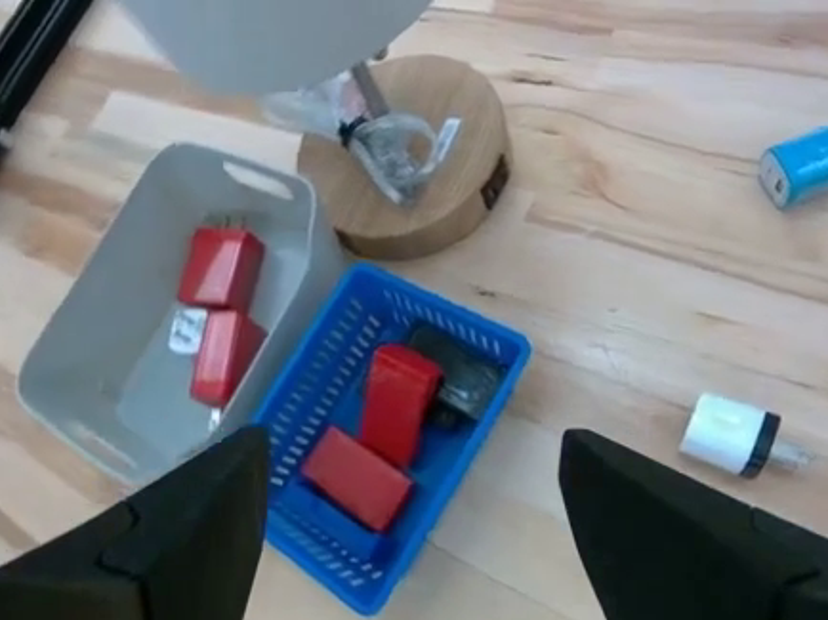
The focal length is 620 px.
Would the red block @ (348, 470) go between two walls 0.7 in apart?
No.

